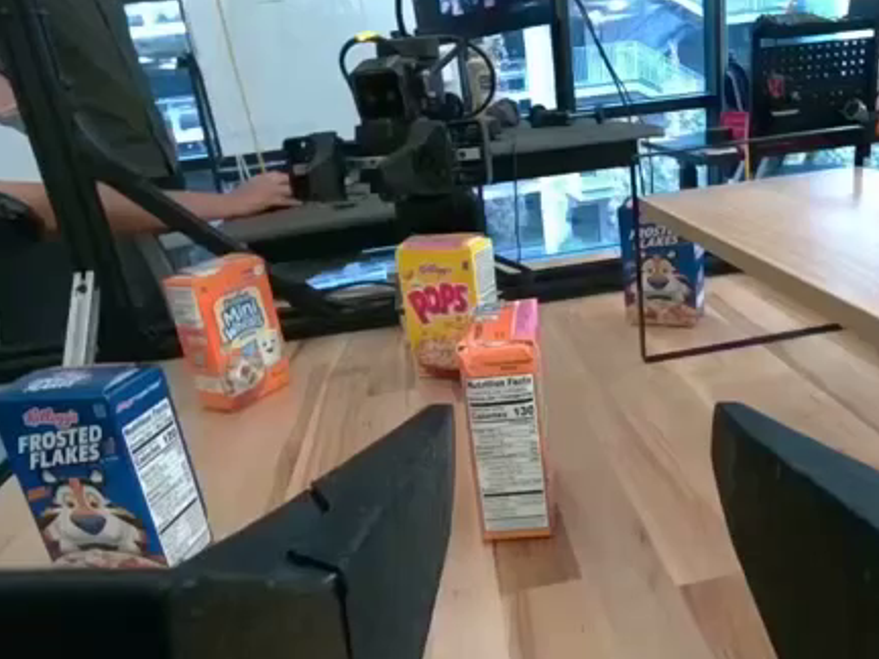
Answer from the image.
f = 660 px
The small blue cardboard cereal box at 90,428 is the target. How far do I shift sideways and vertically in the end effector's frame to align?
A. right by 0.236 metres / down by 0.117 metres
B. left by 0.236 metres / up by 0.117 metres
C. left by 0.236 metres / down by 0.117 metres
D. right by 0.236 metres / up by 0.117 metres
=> C
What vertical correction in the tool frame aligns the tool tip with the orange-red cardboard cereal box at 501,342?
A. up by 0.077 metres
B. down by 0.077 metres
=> B
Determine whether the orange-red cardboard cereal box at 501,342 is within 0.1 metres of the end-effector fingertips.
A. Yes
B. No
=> B
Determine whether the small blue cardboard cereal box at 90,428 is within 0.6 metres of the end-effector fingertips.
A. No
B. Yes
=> B
